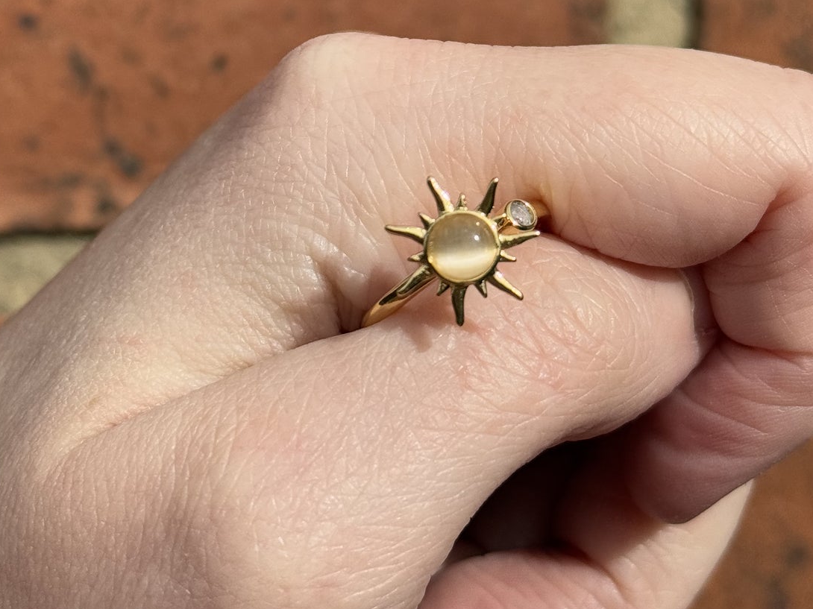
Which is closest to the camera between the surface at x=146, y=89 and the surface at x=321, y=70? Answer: the surface at x=321, y=70
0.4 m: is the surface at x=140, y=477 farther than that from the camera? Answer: no
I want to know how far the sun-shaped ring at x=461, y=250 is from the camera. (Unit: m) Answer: roughly 0.180 m
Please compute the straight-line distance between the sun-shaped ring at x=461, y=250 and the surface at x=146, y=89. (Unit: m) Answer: roughly 0.080 m
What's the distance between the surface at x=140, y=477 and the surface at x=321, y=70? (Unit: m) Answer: roughly 0.045 m
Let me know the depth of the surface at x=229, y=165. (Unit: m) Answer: roughly 0.196 m
